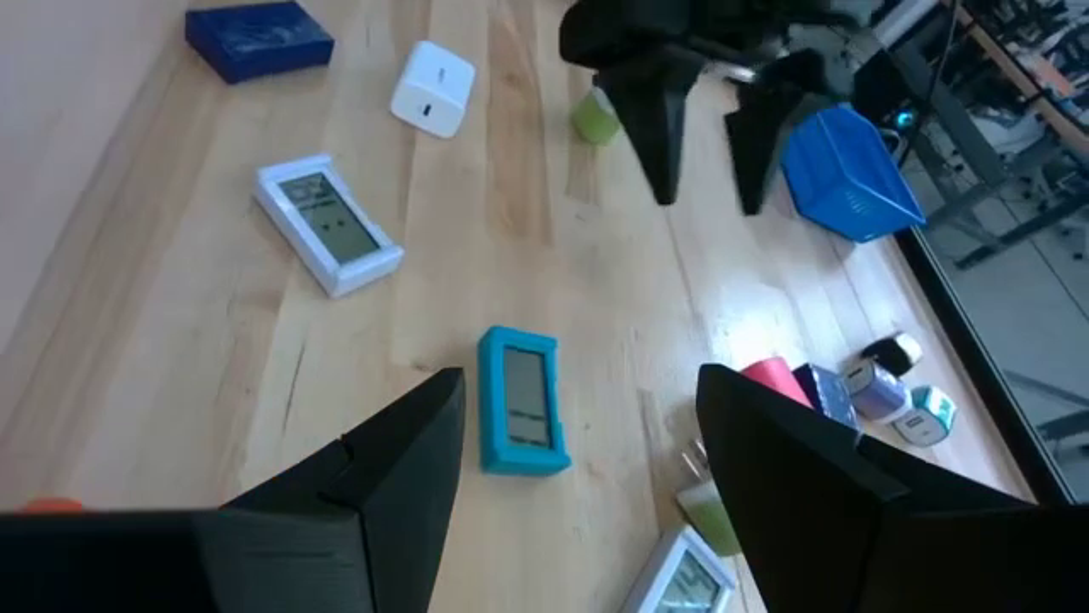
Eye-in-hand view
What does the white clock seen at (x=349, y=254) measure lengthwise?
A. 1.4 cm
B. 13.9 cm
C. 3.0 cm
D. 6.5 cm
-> D
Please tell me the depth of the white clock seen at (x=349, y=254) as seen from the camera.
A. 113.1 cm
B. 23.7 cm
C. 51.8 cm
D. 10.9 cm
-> B
